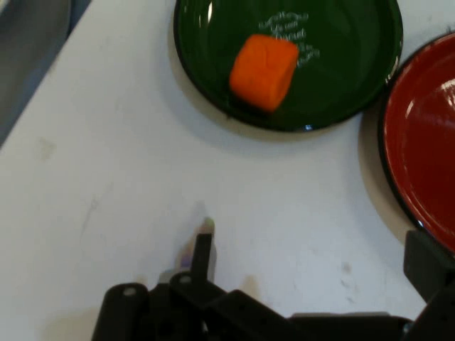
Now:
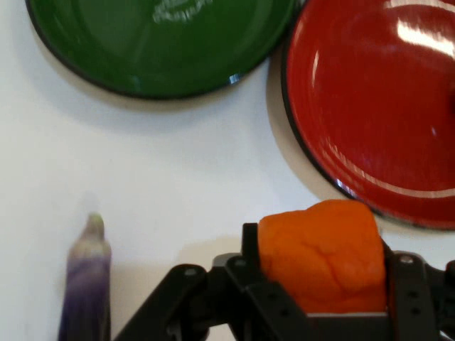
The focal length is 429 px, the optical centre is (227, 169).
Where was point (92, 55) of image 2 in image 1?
[217, 86]
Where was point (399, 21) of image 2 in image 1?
out of view
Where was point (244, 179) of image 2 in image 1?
[332, 208]
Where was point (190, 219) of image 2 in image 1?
[281, 235]
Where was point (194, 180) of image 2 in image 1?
[288, 201]
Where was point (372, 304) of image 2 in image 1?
out of view
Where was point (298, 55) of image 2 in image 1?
[393, 110]
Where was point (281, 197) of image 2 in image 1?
[362, 229]
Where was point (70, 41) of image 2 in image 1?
[203, 73]
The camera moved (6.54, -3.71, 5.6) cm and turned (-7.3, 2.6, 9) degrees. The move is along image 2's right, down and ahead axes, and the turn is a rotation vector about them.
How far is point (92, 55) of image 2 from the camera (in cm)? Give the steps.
Match in image 1: (217, 86)
Lens distortion: small
Without the rotation = (217, 86) rotated by (7.3, -2.6, -9) degrees = (179, 32)
Parallax in x = 179 - 92 = 87 px
Pixels from centre = 179 - 227 = -48 px
Depth = (focal length × move right - pixels from centre × move ahead) / parallax = (429 × 6.54 - (-48) × 5.6) / 87 = (2805.66 - (-268.8)) / 87 = 3074.46 / 87 = 35.3 cm
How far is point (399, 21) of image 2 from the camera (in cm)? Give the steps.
Match in image 1: out of view, so can't triangulate
Depth by eye ≈ 36.5 cm
